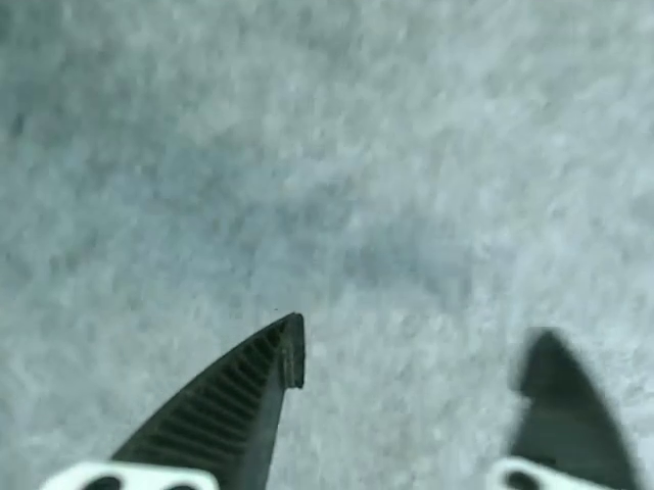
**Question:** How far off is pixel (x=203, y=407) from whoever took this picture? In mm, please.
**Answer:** About 91 millimetres

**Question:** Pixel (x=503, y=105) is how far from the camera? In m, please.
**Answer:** About 0.121 metres

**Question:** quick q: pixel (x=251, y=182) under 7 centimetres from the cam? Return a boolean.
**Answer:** False

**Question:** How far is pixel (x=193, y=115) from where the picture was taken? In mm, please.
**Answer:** About 117 millimetres

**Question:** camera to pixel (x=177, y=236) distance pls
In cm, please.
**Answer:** About 12.5 centimetres

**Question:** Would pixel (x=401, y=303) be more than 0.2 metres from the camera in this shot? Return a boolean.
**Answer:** False

